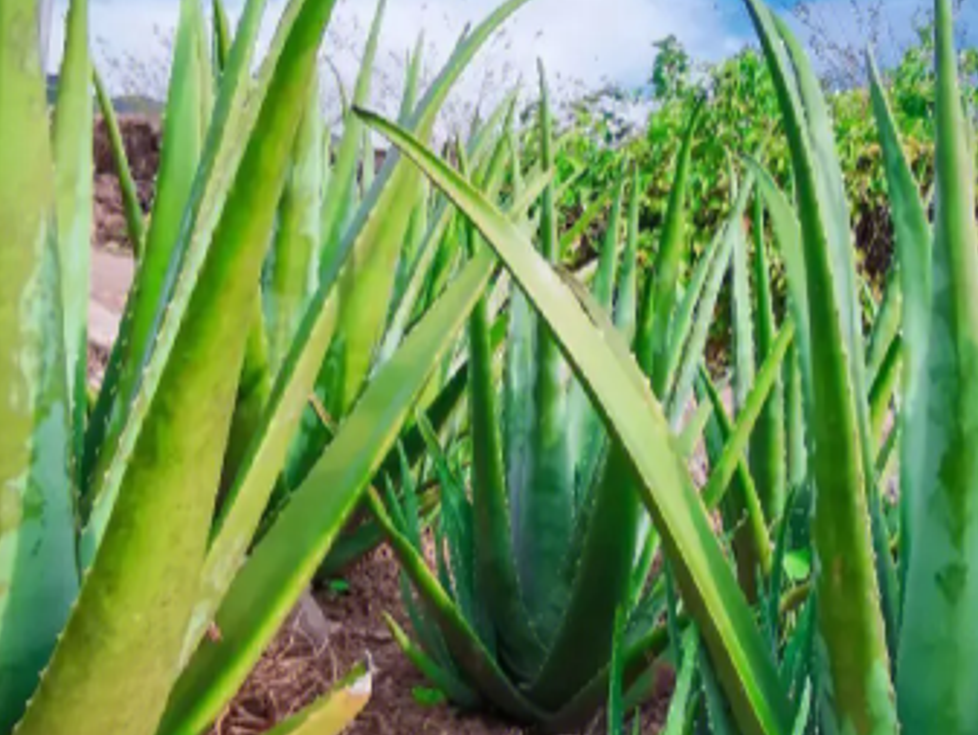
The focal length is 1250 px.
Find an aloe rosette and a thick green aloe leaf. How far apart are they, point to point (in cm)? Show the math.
Aloe rosette: pixel (549, 480), depth ≈ 94.2 cm
Thick green aloe leaf: pixel (4, 370), depth ≈ 57.8 cm
Offset across the image ≈ 28.5 cm
Depth offset = 94.2 − 57.8 = 36.4 cm
Straight-line distance = √(offset across the image² + depth offset²) = √(28.5² + 36.4²) = 46.2 cm
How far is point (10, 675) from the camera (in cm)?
60.6
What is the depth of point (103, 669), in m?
0.56
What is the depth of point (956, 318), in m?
0.61
